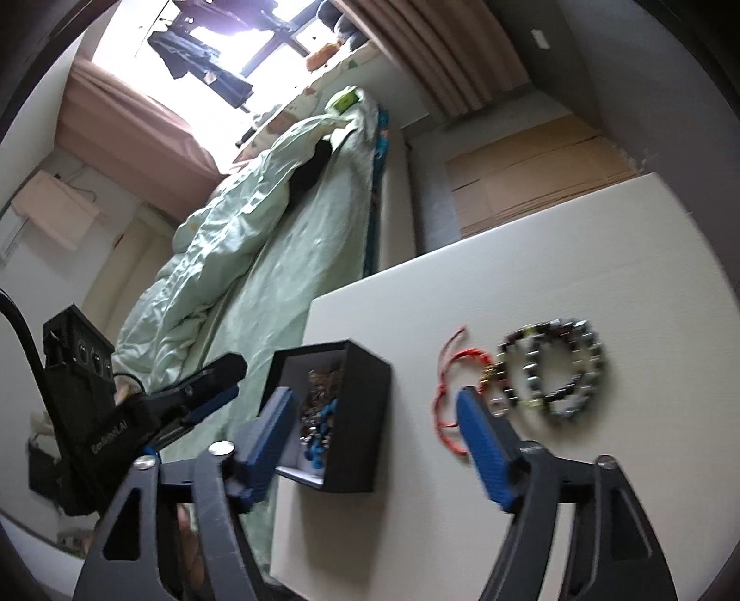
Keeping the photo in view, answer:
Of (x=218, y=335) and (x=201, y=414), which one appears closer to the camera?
(x=201, y=414)

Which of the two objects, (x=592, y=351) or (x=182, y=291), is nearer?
(x=592, y=351)

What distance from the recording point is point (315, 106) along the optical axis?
1.222m

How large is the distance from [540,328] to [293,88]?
2.235 m

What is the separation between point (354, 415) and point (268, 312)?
1.015 ft

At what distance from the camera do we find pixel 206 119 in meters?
1.491

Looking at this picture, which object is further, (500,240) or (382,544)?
(500,240)

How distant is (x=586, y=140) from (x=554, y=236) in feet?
3.127

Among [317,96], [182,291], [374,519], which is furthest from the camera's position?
[317,96]

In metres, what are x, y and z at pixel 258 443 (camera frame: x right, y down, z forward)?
(-0.035, 0.038, 0.076)

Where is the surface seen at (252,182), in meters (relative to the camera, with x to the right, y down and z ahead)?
(-0.497, -0.558, 0.995)

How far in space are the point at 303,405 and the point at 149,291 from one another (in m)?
1.363

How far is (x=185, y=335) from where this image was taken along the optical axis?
741mm

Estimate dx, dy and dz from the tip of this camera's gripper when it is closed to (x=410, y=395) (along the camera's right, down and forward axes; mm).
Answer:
(28, 24, 91)

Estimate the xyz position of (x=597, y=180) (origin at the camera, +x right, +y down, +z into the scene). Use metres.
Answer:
(0.677, -0.417, 0.585)

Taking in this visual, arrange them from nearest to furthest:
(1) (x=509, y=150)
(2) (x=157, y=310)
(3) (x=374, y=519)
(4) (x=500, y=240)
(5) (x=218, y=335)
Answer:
(3) (x=374, y=519) < (4) (x=500, y=240) < (5) (x=218, y=335) < (1) (x=509, y=150) < (2) (x=157, y=310)

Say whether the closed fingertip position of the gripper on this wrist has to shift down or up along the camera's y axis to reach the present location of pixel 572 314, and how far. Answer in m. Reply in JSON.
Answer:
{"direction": "up", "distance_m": 0.039}

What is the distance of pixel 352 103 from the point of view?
918 mm

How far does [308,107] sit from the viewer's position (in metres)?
1.232

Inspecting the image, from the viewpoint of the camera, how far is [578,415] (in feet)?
0.437

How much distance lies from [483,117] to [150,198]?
7.621 feet

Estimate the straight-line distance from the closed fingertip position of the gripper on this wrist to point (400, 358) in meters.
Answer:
0.116

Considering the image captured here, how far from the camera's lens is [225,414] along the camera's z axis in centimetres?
39.3

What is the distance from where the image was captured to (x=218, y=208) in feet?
3.351

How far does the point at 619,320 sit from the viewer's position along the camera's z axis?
0.135 m

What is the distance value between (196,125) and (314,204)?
1727mm

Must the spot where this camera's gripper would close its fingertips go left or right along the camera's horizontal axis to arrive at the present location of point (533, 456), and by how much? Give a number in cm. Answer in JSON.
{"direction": "right", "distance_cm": 4.6}
